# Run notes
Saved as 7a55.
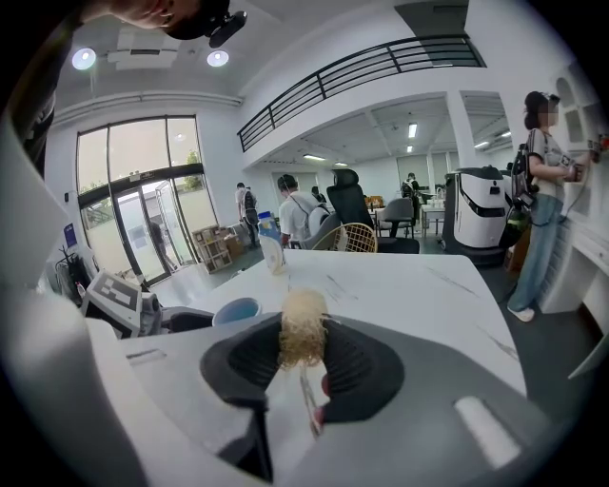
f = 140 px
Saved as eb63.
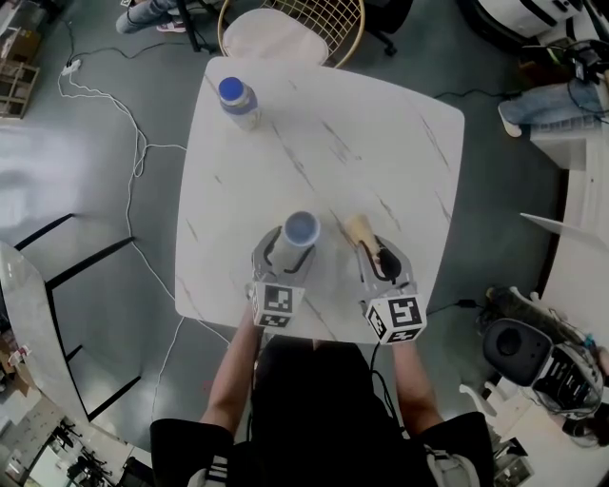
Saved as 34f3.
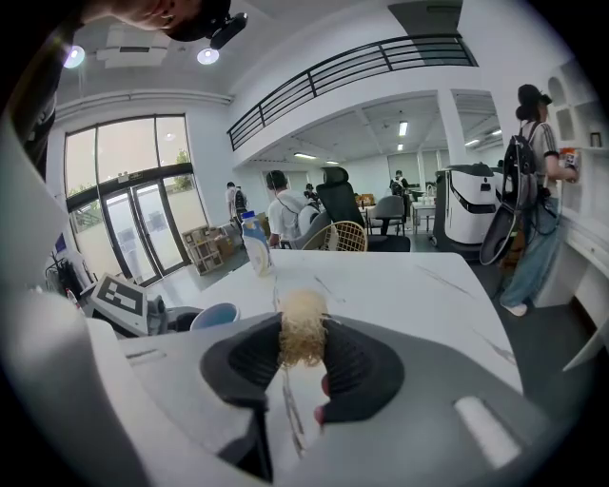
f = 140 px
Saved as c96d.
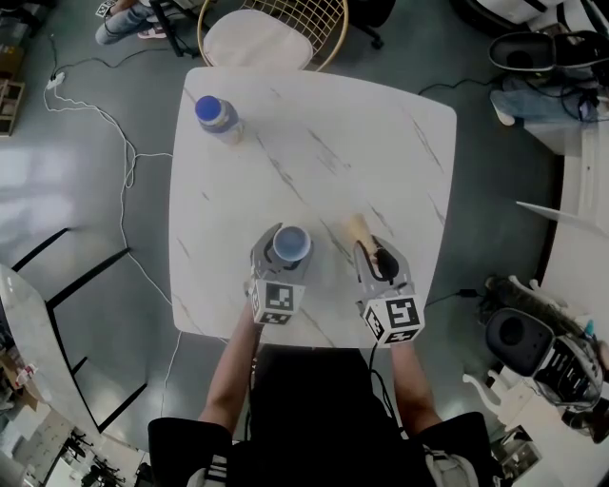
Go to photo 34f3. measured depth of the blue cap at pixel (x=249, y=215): 0.38 m
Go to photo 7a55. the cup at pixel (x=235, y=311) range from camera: 0.20 m
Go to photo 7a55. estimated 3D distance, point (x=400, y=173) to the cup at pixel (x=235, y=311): 6.55 m
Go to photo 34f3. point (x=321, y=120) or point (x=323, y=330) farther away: Point (x=321, y=120)
